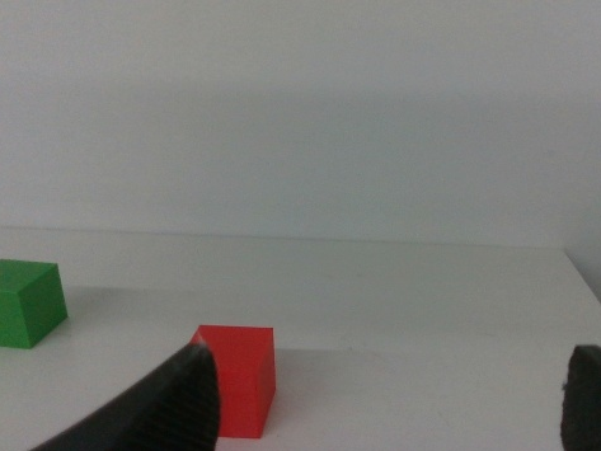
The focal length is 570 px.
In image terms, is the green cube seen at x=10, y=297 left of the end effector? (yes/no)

yes

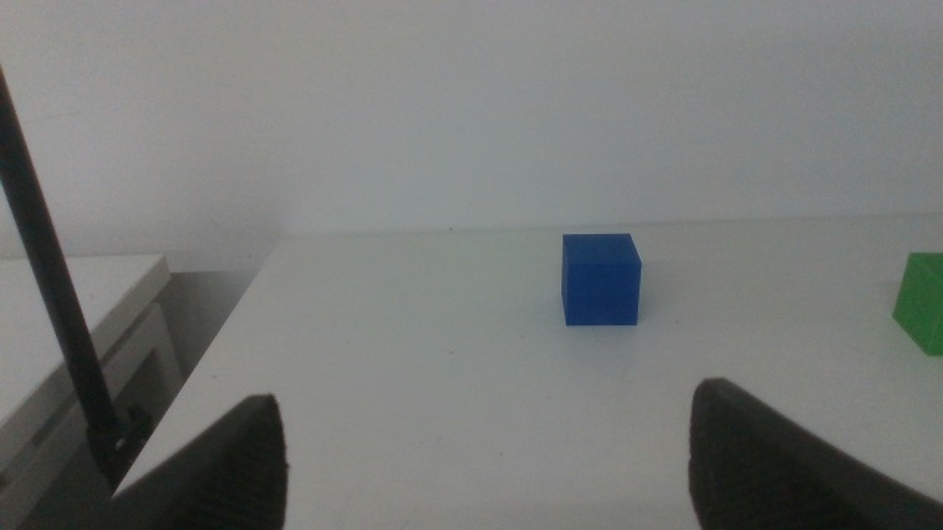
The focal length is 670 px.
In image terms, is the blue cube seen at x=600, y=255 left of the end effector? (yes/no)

no

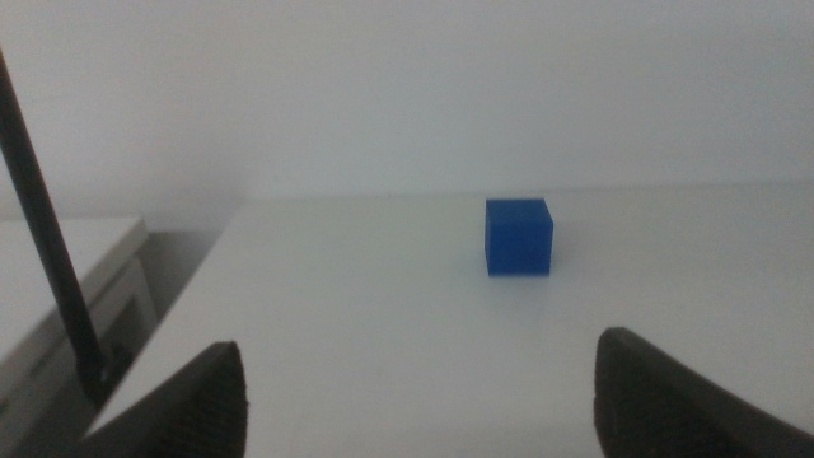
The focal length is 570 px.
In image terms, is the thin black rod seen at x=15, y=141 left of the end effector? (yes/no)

yes

